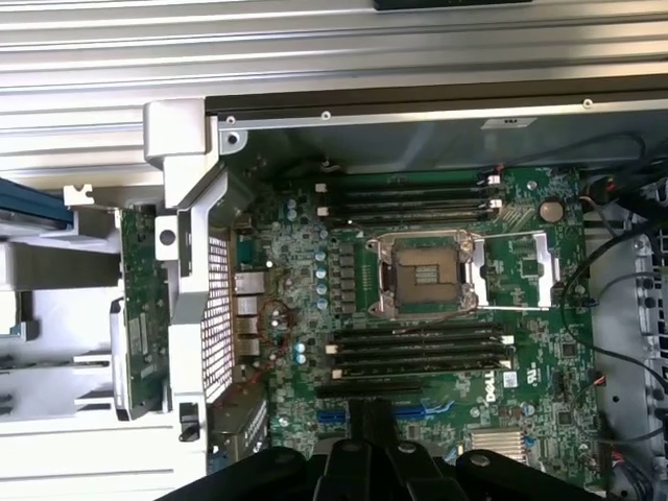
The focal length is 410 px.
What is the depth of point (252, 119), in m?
0.214
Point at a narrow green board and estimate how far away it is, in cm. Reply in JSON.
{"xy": [135, 314], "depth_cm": 30.6}
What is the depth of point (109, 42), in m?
0.394
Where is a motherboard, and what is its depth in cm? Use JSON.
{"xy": [419, 283], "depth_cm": 35.7}
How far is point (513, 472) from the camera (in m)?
0.093
